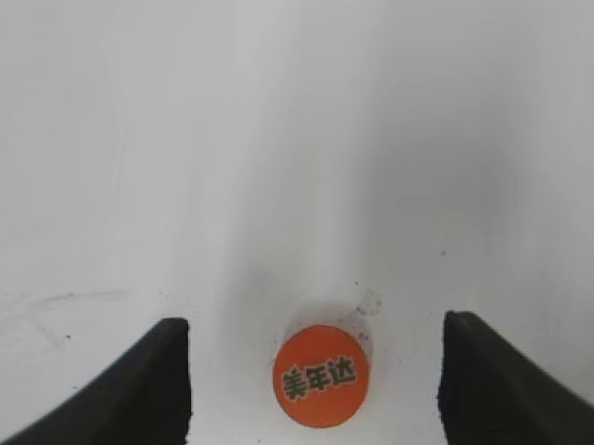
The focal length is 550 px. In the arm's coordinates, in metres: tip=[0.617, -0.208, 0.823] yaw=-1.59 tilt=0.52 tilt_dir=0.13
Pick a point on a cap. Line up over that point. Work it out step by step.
Cap: pixel (317, 377)
Spot straight below the gripper: (324, 344)
Gap right in the image ≈ -0.002 m
Gap up in the image ≈ -0.009 m
Image right, in the arm's axes = (cos(yaw), sin(yaw)) = (cos(-1.59), sin(-1.59)) = (-0.019, -1.000)
Image up, in the arm's axes = (-sin(yaw), cos(yaw)) = (1.000, -0.019)
Move = gap right × image right + gap up × image up = -0.002 × (-0.019, -1.000) + (-0.009) × (1.000, -0.019) = (-0.009, 0.002) m
Goal = tip + move = (0.617, -0.208) + (-0.009, 0.002) = (0.608, -0.206) m
Distance to move = √((-0.009)² + 0.002²) = 0.009 m
Already lined up (within 0.02 m)? 0.009 < 0.02, so yes
